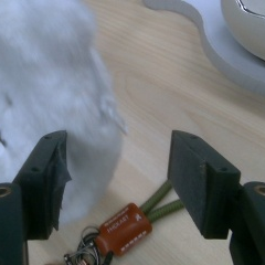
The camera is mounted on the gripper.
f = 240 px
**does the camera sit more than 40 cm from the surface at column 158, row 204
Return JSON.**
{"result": false}

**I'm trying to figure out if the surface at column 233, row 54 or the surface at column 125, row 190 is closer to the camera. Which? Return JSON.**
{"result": "surface at column 125, row 190"}

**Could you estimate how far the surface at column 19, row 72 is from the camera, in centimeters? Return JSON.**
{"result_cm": 11.8}

